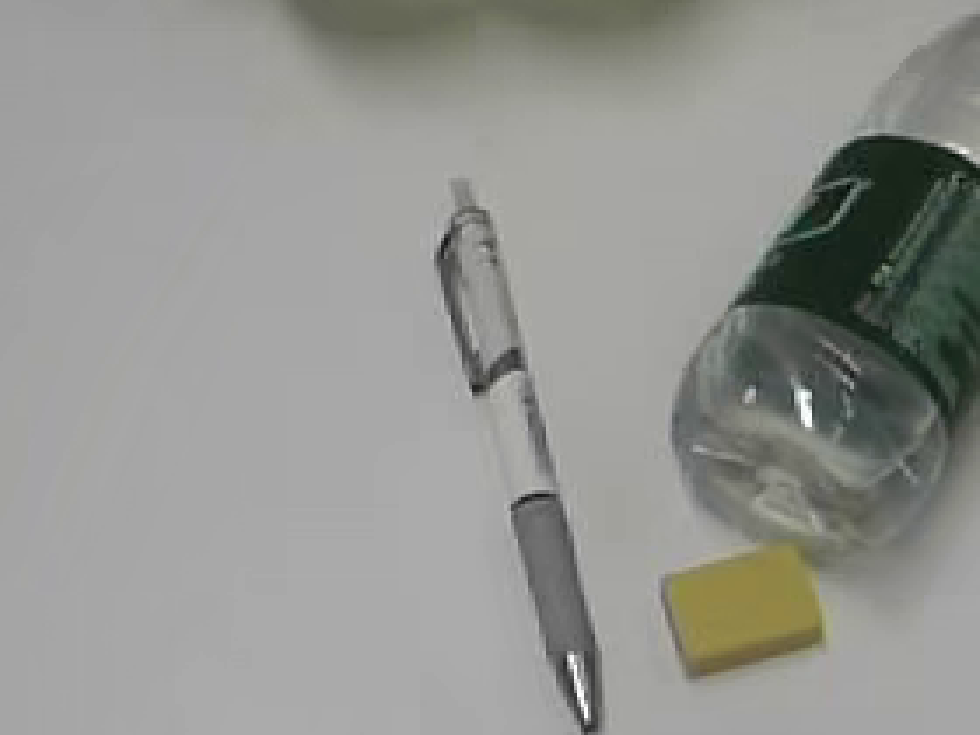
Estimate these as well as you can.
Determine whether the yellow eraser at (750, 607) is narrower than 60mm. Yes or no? yes
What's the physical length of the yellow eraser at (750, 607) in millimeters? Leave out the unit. 32
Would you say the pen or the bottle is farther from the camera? pen
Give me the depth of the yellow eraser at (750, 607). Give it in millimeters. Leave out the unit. 372
